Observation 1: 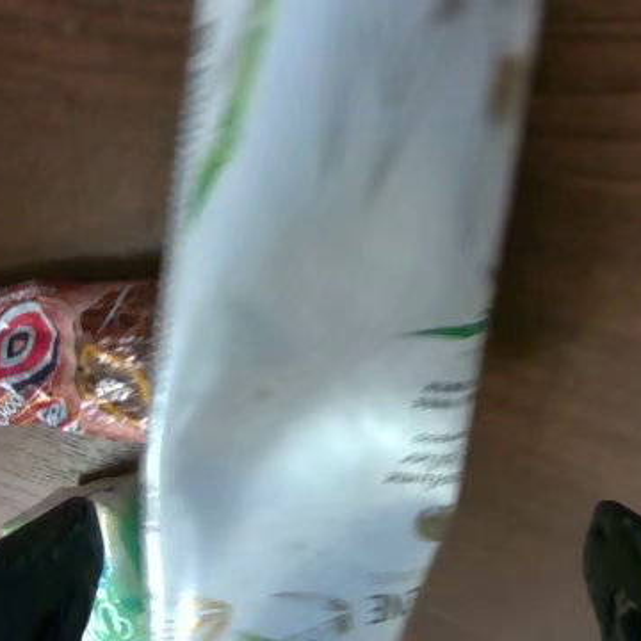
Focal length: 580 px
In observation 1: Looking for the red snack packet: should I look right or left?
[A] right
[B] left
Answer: B
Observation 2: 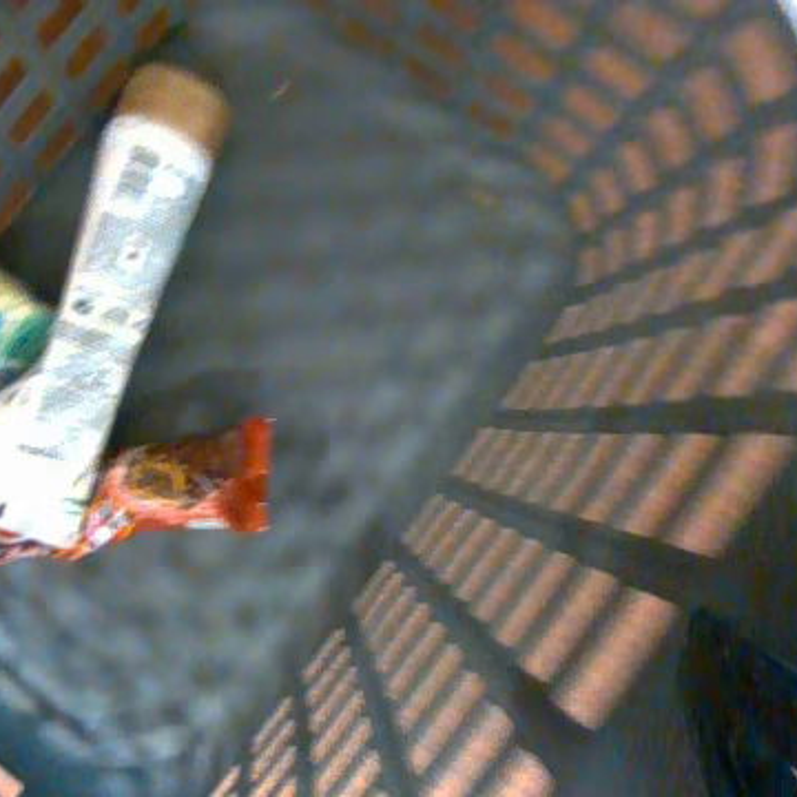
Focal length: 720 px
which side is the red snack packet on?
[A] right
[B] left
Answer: B
